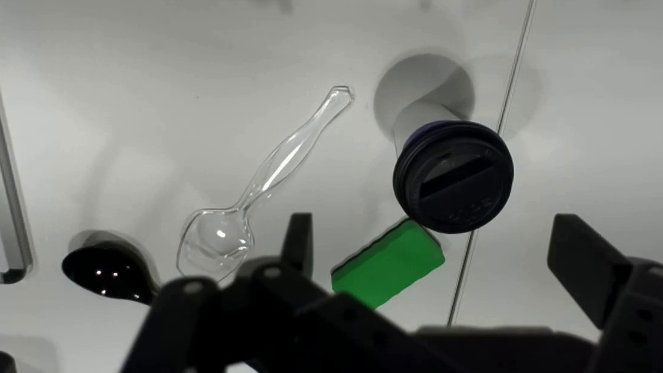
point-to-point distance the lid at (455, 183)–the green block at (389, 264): 16 centimeters.
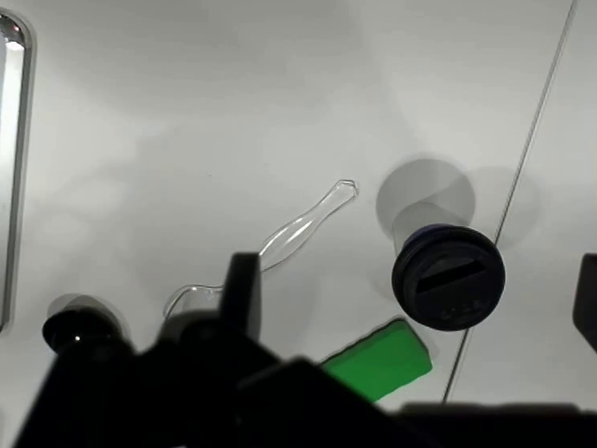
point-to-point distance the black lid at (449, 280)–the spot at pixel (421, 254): 3 centimeters.
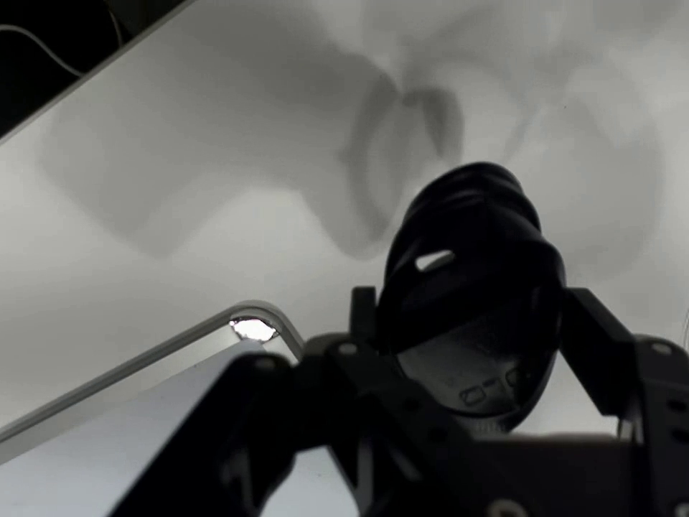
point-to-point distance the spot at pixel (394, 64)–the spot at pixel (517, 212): 13 centimeters.
